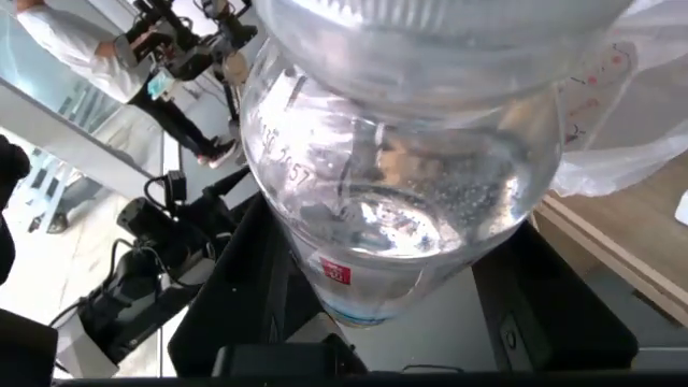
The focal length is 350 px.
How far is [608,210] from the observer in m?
0.465

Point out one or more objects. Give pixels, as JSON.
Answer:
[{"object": "bottle", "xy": [398, 161]}]

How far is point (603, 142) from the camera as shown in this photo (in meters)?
0.514

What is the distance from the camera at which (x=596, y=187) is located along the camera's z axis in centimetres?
39.8

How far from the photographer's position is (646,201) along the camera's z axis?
0.445 m

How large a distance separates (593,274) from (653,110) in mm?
595

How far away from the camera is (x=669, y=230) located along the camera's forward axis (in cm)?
41.5

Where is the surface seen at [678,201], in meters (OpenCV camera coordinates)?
(0.417, 0.011, 0.425)

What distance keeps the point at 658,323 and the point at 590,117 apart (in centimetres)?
65.6

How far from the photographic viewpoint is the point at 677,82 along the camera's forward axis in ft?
1.619

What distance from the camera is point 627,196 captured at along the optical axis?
46.1 centimetres

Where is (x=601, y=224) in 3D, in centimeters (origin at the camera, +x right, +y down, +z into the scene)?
(34.9, 4.2, 46.1)

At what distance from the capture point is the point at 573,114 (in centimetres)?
55.3

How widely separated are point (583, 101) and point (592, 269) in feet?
1.821
